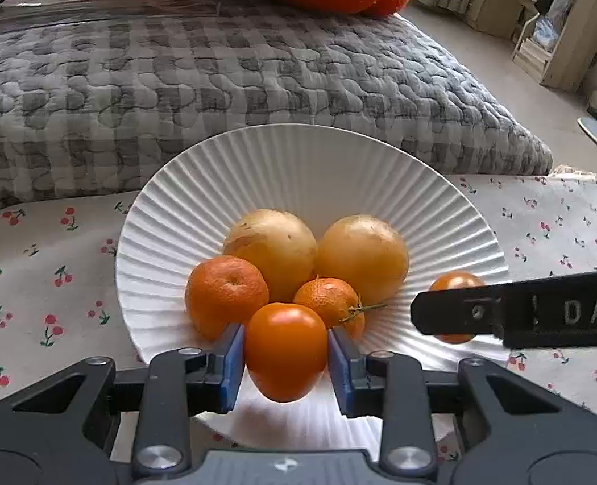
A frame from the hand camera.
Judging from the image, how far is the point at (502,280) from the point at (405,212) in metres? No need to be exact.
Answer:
0.08m
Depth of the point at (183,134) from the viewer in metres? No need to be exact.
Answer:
0.26m
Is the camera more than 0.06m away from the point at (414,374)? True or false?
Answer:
true
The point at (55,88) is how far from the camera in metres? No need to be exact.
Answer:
0.23m
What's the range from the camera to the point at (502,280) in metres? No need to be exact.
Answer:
0.22m
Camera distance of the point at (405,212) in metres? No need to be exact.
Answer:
0.26m
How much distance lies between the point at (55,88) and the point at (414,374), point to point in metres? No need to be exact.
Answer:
0.26m
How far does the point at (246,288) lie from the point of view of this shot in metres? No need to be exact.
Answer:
0.18m
